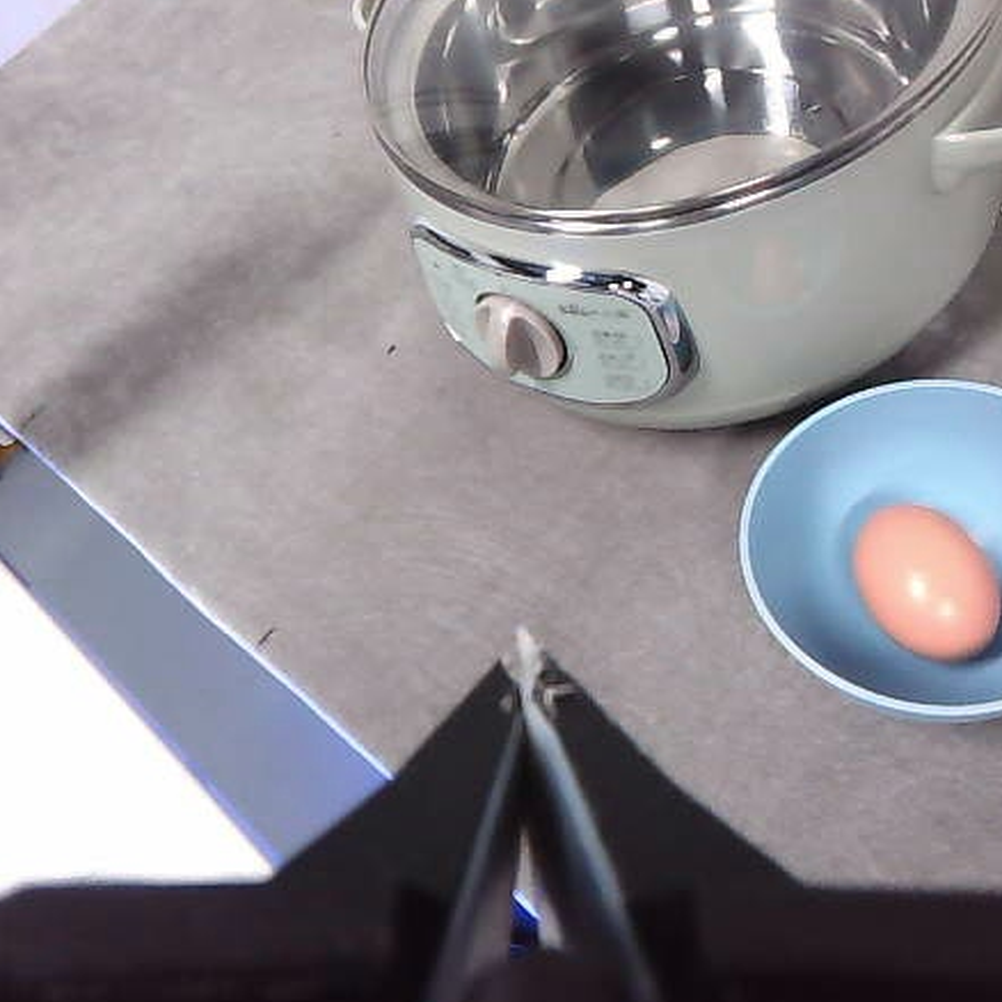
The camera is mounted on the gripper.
Prompt: Using depth, how far is the plate @ (x=808, y=490) from the brown egg @ (x=925, y=582)? Roughly is fine. Reply in plain English.
Response: The Euclidean distance from the plate to the brown egg measures 5cm.

Prompt: How far off is the brown egg from whoever took this picture? Roughly is fine. Reply in plain English.
Response: From where the picture was taken, the brown egg is about 34cm away.

Prompt: Jaw opening for the brown egg? Roughly is fine. Reply in plain English.
Response: The brown egg has a width of 6cm.

Prompt: What distance is the plate from the camera at? Roughly is fine. Reply in plain English.
Response: From the look of it, the plate is 37cm from the camera.

